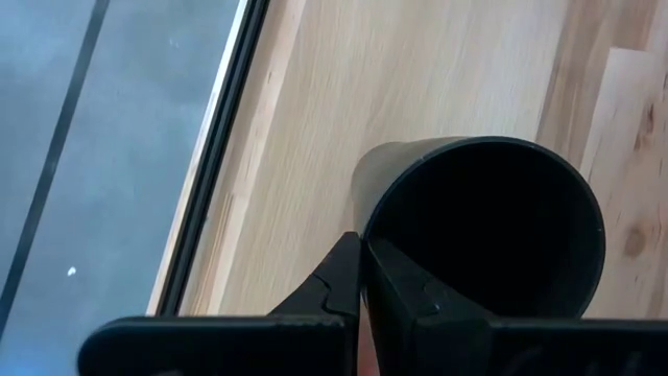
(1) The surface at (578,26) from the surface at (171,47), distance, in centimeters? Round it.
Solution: 159 cm
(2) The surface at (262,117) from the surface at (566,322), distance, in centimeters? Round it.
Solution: 43 cm
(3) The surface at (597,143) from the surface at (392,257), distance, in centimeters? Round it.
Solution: 39 cm
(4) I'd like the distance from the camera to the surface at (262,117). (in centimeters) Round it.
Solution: 43 cm
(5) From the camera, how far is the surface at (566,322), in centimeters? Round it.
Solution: 4 cm
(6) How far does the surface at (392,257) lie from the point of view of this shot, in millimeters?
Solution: 85 mm
